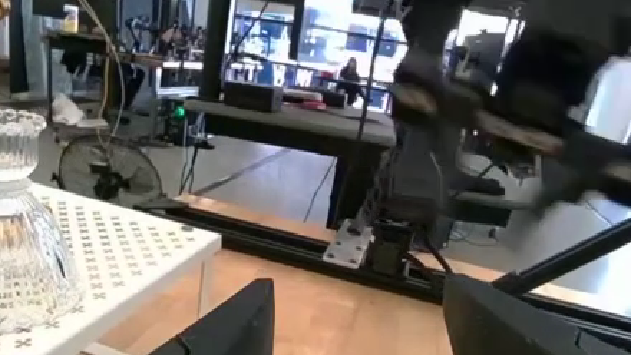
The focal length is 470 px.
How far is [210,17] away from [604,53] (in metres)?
0.902

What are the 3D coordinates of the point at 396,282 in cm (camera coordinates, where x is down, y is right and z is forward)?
(14.0, 10.7, 60.6)

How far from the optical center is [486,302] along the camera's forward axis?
86 millimetres

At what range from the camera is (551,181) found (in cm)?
26.4

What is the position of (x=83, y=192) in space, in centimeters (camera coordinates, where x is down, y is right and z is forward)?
(8.0, -120.5, 239.8)

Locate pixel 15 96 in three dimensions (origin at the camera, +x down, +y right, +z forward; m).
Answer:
(-0.847, -3.158, 4.890)

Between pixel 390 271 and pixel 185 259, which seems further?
pixel 390 271

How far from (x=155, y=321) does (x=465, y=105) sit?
0.356 meters

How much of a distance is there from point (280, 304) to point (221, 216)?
0.765 ft

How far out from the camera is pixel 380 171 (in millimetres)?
604

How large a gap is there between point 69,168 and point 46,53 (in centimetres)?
271.1

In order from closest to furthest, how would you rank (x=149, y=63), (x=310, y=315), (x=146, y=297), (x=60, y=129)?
1. (x=146, y=297)
2. (x=310, y=315)
3. (x=60, y=129)
4. (x=149, y=63)

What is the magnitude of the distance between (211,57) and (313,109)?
0.936 feet

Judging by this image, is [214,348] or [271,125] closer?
[214,348]

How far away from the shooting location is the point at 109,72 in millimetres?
4369

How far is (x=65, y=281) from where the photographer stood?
0.751ft

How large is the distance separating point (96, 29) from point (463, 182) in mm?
4175

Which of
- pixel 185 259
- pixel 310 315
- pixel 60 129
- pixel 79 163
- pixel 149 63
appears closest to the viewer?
pixel 185 259

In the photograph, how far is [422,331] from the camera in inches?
20.65

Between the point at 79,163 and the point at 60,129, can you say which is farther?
the point at 60,129

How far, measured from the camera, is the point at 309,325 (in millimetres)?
495

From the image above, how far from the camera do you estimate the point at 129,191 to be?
2453 millimetres

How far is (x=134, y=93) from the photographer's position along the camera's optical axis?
4508 mm
